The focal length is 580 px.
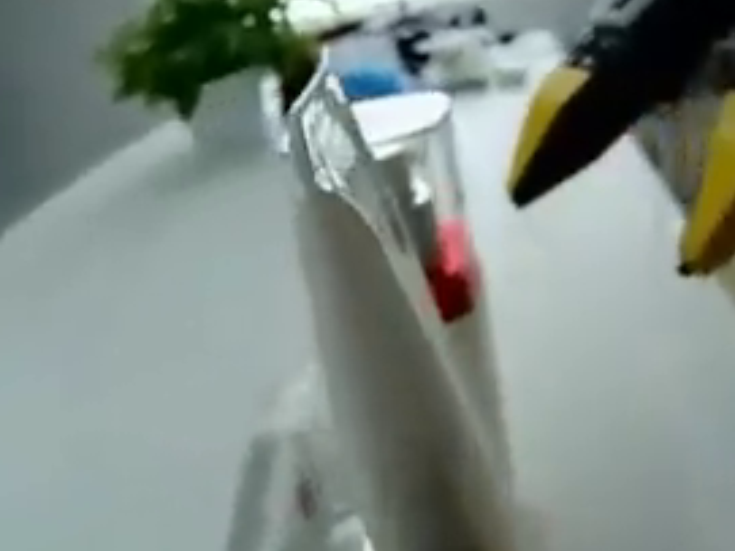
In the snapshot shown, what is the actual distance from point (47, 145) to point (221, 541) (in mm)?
2709

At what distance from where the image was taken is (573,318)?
12.55 inches

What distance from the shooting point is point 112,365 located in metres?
0.412

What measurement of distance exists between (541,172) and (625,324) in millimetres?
174

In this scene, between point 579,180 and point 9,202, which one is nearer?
point 579,180

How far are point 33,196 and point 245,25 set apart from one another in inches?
86.85

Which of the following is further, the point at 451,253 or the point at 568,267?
the point at 568,267

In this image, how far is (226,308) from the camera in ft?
1.448

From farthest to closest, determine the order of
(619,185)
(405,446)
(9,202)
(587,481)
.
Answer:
(9,202)
(619,185)
(587,481)
(405,446)

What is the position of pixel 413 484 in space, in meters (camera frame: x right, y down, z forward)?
(0.006, 0.031, 0.081)

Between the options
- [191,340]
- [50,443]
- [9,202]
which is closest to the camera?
[50,443]

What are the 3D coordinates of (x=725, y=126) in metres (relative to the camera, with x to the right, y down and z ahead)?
(0.082, -0.038, 0.114)

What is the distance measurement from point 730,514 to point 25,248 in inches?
39.31

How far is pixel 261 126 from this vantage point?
929mm

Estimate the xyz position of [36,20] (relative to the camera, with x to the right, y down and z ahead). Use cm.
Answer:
(-150.9, -117.9, 209.1)

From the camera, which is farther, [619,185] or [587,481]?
[619,185]

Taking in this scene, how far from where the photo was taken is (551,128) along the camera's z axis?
0.161 metres

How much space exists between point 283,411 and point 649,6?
0.770 feet

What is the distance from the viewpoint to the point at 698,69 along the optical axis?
166mm

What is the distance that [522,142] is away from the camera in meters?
0.169

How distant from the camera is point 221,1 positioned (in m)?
0.849

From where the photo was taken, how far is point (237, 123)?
89.6 centimetres

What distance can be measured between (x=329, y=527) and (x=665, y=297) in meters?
0.236
